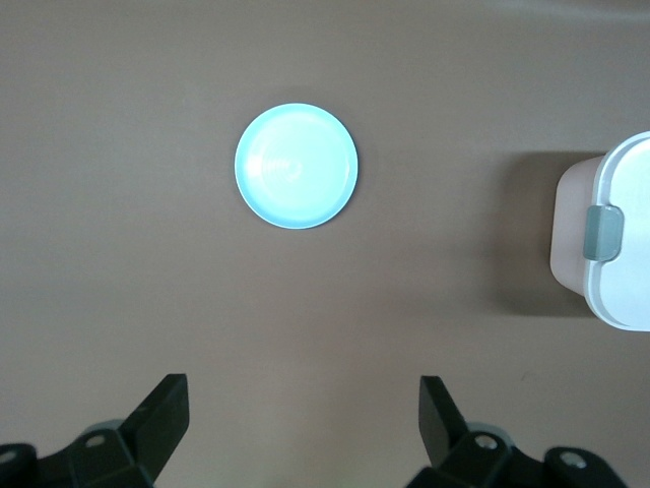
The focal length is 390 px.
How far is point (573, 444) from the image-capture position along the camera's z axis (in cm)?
65.9

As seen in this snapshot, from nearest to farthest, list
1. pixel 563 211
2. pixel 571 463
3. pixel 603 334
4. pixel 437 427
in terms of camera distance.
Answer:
pixel 571 463 < pixel 437 427 < pixel 563 211 < pixel 603 334

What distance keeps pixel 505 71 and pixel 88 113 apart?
2.084 ft

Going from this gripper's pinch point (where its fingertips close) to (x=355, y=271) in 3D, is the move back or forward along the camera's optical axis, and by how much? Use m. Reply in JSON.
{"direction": "forward", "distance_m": 0.462}

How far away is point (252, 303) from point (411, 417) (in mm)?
327

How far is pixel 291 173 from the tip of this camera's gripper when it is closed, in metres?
0.473

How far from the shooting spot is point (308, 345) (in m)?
0.644

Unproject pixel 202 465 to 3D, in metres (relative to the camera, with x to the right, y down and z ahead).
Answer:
(-0.218, 0.375, 0.677)

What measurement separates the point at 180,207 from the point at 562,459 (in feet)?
1.993

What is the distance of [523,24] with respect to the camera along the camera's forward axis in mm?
573

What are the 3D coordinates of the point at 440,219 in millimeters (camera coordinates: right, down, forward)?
(175, -46, 613)

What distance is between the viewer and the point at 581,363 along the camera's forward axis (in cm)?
64.0

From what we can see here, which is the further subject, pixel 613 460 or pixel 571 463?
pixel 613 460

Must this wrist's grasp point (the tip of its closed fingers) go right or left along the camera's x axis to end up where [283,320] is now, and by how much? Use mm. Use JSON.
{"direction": "left", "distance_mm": 62}

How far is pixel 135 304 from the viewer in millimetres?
640

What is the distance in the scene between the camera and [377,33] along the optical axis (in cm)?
57.9

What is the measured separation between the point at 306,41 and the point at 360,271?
358 mm

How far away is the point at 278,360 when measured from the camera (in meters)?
0.648

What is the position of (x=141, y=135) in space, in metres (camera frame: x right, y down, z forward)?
(-0.288, -0.174, 0.604)

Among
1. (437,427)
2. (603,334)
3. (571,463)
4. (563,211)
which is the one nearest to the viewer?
(571,463)

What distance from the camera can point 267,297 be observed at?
634 millimetres

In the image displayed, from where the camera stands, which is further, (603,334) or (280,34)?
(603,334)

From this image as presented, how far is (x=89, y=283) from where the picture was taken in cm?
63.6

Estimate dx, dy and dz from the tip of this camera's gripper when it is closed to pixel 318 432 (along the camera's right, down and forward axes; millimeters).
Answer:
(-6, 250, 500)

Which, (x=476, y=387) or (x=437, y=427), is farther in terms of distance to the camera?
(x=476, y=387)

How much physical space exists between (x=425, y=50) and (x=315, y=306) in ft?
1.392

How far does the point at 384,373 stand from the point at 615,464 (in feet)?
1.394
